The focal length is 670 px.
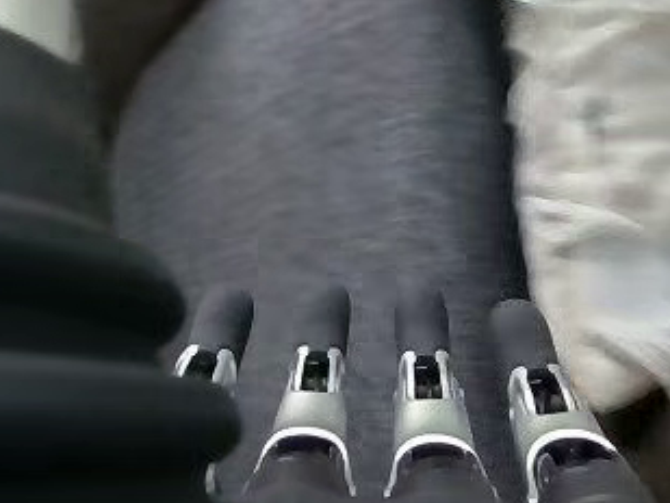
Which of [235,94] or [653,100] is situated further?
[235,94]

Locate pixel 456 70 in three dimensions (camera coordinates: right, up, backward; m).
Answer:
(0.078, 0.118, -0.425)

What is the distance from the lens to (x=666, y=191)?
33.7cm

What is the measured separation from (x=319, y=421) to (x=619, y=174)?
27.5cm

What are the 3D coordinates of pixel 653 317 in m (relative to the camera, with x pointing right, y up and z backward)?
(0.153, -0.030, -0.333)

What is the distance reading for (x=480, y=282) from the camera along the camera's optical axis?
40.0 cm

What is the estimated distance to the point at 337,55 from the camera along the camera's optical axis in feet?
1.524

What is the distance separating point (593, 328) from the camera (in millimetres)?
339

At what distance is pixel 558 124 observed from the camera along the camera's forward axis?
14.65 inches

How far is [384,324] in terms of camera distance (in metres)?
0.422

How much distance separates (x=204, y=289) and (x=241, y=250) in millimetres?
67

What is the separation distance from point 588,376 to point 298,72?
0.291 m

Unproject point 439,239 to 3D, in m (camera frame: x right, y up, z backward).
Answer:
(0.062, 0.009, -0.407)

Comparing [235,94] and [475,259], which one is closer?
[475,259]

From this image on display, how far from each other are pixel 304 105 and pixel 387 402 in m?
0.214

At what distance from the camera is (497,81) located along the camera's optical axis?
16.91 inches

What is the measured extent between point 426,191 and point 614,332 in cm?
13.4

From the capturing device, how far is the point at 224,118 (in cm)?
57.7

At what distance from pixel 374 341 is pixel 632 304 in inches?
6.06

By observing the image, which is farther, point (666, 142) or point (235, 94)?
point (235, 94)

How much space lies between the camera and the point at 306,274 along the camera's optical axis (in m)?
0.475
